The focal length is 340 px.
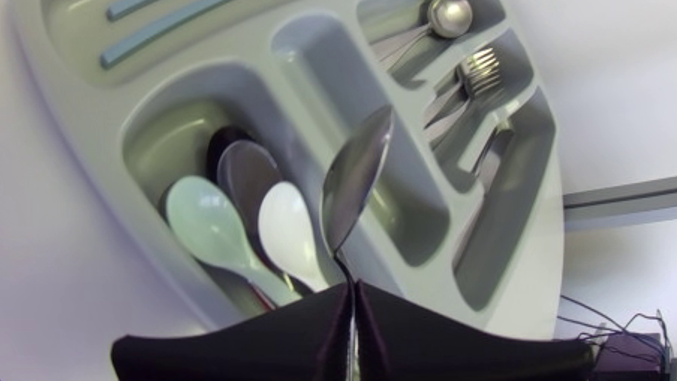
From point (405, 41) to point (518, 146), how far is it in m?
0.173

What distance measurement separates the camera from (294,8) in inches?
5.01

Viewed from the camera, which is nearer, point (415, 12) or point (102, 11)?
point (102, 11)

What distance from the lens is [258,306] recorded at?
0.130 metres

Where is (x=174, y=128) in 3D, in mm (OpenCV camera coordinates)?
(-68, -26, 128)

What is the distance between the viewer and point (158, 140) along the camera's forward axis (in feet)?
0.406

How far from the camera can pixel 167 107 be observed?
0.376ft

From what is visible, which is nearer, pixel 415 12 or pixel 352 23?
pixel 352 23

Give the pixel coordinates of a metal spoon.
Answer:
[358,173]

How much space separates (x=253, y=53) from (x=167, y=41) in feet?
0.177

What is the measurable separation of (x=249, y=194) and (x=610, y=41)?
68.3 centimetres

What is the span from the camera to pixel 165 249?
9.6cm

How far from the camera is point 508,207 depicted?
251 millimetres

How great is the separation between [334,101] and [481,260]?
14.6cm

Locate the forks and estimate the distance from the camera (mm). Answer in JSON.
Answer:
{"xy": [483, 75], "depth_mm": 295}

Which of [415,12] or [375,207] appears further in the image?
[415,12]

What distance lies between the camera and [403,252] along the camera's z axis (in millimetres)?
168

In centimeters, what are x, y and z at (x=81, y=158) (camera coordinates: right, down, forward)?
(-8.0, -1.1, 8.4)

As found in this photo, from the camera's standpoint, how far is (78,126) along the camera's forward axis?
0.082 metres
